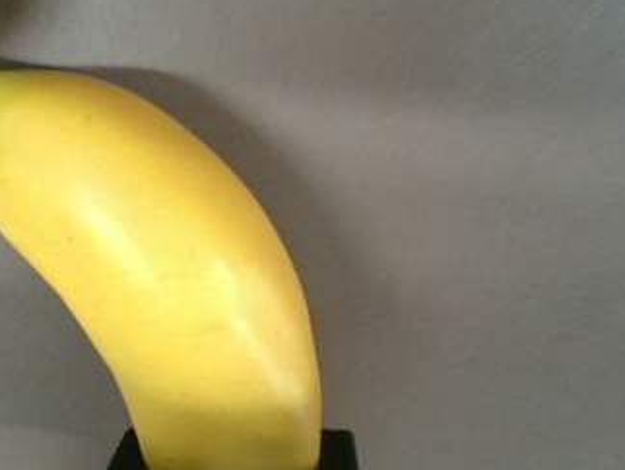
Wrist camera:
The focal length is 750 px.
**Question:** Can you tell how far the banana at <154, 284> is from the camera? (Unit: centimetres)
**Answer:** It's roughly 13 centimetres from the lens.

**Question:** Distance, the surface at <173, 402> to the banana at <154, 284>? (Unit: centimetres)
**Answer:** The distance is about 2 centimetres.

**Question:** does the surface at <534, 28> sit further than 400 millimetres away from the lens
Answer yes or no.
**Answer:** no

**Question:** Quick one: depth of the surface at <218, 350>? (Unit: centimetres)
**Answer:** I'd say 13 centimetres.

